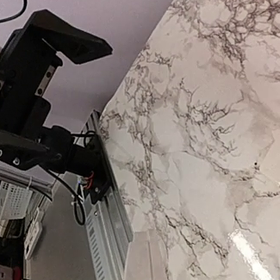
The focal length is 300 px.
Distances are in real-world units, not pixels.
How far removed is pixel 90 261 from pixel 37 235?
37.3cm

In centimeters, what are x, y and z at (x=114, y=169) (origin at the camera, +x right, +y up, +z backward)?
(-5.1, -5.7, -58.1)

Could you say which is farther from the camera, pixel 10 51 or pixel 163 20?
pixel 163 20

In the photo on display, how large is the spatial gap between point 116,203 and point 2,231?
3.643 ft

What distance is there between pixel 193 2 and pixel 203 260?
0.493 meters

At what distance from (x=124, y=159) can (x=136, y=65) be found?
0.825ft

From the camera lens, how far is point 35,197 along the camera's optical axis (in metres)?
1.041

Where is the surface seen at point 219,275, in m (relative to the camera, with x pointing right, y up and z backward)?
(0.085, -0.141, -0.281)

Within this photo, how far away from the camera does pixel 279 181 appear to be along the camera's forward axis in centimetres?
26.7

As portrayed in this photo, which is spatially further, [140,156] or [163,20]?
[163,20]

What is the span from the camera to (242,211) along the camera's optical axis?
29.3 centimetres

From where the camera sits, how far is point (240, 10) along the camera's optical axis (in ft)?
1.373

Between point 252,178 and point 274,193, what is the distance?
1.40 inches

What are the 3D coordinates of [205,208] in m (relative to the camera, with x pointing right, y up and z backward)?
(0.078, -0.080, -0.339)

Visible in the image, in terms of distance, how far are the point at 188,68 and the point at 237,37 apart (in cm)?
10.8

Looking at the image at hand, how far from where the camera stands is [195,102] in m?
0.434

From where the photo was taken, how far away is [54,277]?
0.640 meters

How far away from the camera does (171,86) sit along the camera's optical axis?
1.682 ft

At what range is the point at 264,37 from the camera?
354mm

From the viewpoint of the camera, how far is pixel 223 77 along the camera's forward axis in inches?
15.76

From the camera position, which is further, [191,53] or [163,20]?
[163,20]

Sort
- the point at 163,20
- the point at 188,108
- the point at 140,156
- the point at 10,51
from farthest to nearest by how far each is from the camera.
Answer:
the point at 163,20, the point at 140,156, the point at 188,108, the point at 10,51

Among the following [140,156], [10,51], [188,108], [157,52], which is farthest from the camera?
[157,52]
